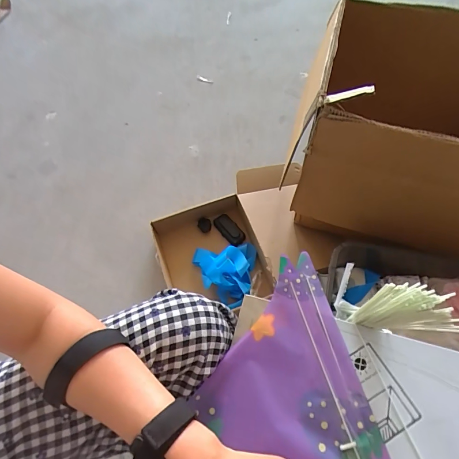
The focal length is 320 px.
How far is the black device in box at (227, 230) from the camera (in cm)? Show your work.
Opposite edges: (217, 216), (241, 244)
True size ≈ 10.6 cm
Apparent size = √((241 - 217)² + (244 - 216)²) = 37 px
Distance from the camera = focal length × true size / apparent size = 320 × 10.6 / 37 = 91.7 cm
